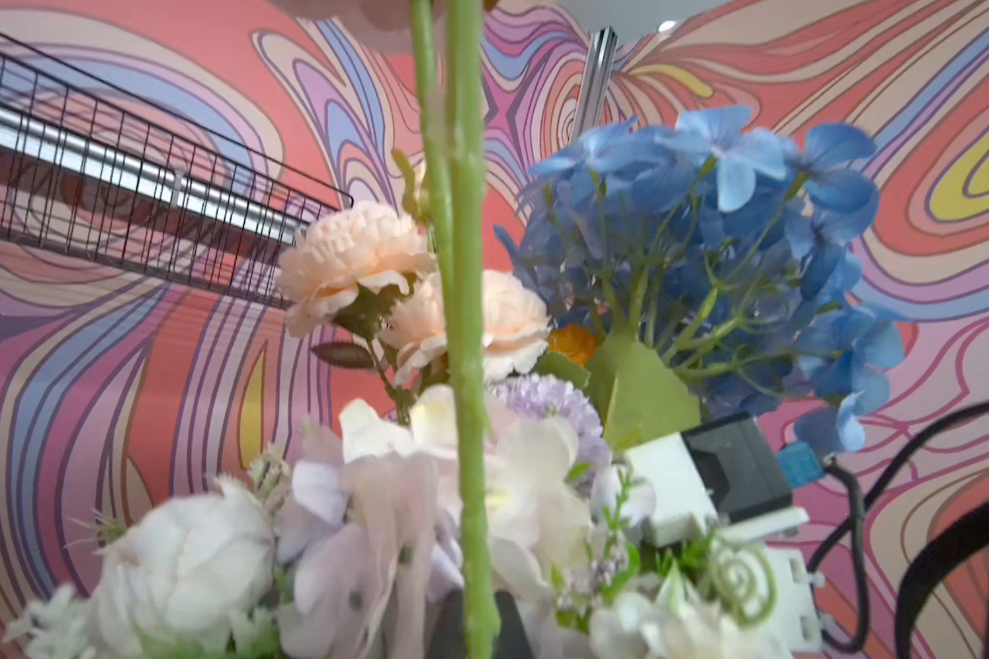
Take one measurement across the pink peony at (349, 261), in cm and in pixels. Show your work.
Real size ≈ 7.1 cm
Opposite edges: (280, 290), (422, 232)
Apparent size = √((422 − 280)² + (290 − 232)²) = 153 px
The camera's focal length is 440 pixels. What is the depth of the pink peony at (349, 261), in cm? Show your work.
Distance = focal length × real size ÷ apparent size = 440 × 7.1 ÷ 153 = 20.4 cm
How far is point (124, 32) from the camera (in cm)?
41.5
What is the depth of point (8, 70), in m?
0.37
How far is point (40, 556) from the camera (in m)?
0.43
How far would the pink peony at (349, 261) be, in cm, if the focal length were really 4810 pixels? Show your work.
Distance = focal length × real size ÷ apparent size = 4810 × 7.1 ÷ 153 = 223.2 cm
